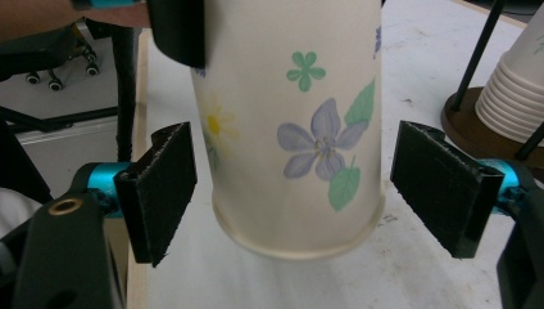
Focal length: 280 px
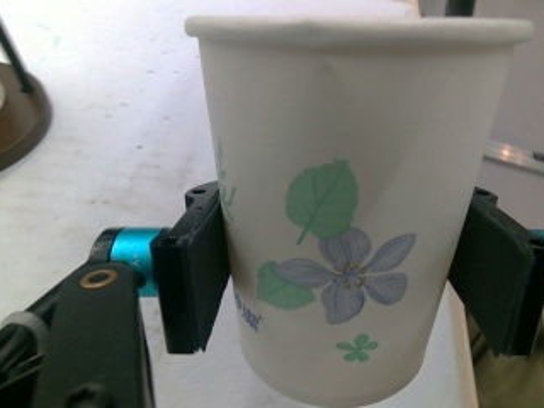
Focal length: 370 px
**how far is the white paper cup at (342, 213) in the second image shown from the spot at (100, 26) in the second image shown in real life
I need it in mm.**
341 millimetres

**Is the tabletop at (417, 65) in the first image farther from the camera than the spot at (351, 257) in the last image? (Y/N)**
Y

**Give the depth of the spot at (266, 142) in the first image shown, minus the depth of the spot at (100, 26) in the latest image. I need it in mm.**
-239 millimetres

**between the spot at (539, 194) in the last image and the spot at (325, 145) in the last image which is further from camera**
The spot at (539, 194) in the last image

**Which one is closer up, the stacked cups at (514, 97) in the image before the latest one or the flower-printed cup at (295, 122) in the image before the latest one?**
The flower-printed cup

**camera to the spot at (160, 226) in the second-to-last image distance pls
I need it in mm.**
80 millimetres

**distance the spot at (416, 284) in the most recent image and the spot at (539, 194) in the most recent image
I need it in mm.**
1247 millimetres

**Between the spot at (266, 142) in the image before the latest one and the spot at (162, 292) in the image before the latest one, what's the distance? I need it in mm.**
131 millimetres

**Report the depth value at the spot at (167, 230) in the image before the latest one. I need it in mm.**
85 millimetres

